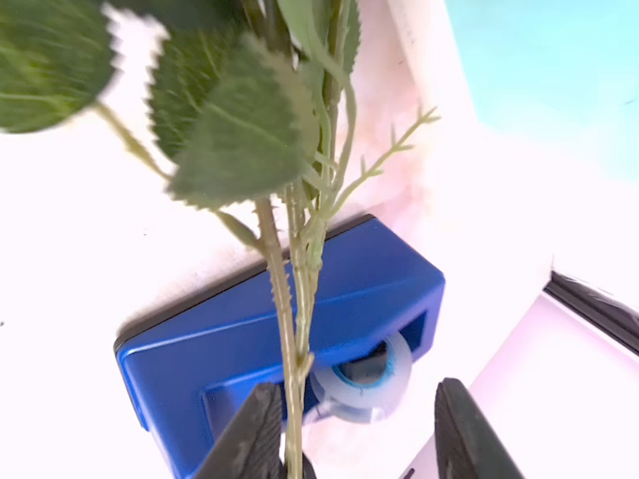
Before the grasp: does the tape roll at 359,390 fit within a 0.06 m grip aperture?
yes
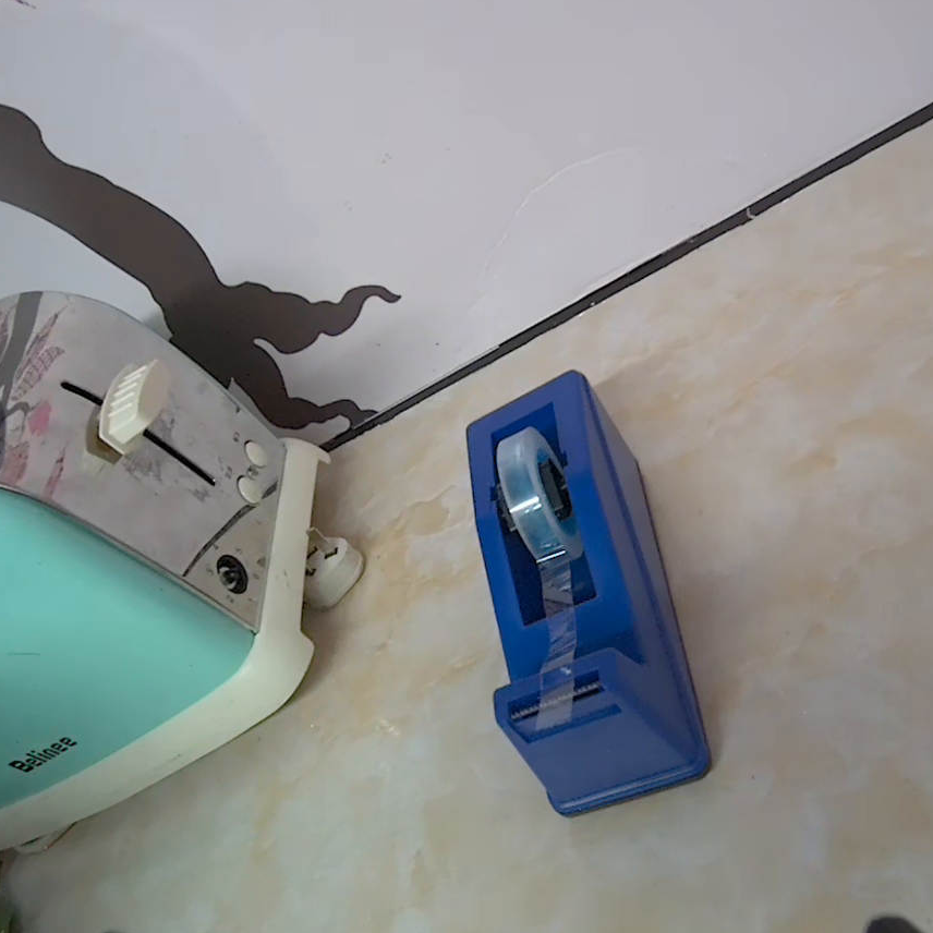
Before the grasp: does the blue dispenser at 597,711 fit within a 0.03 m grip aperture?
no
